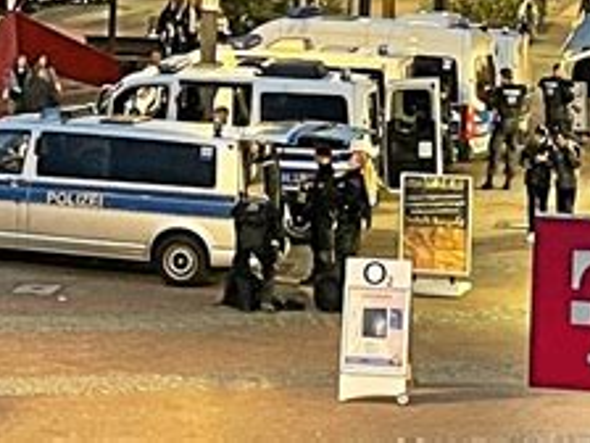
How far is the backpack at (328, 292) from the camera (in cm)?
1985.9
